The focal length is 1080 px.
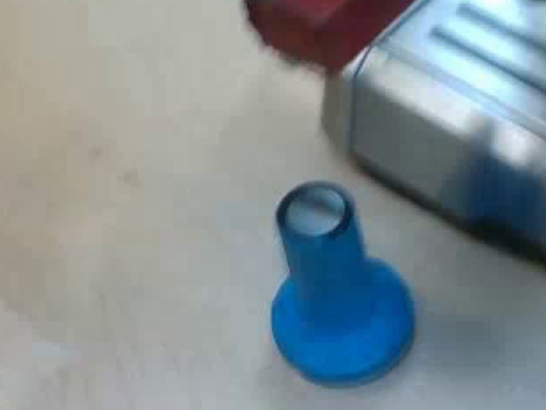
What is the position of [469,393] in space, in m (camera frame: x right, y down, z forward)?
(0.066, 0.063, 0.357)

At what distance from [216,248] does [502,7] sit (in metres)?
0.138

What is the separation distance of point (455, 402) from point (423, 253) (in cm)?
6.3

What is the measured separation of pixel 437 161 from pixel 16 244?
0.171 metres

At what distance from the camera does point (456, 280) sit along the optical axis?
0.386 m

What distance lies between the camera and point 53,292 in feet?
1.367

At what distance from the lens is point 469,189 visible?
14.62 inches

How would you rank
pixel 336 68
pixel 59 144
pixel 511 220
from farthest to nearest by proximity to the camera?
pixel 59 144 → pixel 511 220 → pixel 336 68

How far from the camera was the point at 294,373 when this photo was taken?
374 millimetres

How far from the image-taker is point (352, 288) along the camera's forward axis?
34.6 centimetres

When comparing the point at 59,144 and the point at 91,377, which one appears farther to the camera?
the point at 59,144

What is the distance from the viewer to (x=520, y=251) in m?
0.389

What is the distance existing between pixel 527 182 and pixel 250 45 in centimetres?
17.5

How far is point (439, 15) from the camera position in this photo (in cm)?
39.1

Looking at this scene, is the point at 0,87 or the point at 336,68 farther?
the point at 0,87

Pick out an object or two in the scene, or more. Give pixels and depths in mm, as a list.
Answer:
- blue tamper (340, 296): 345 mm

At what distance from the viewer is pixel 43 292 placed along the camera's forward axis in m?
0.418

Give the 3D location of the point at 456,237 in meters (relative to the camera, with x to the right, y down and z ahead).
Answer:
(0.068, 0.012, 0.398)
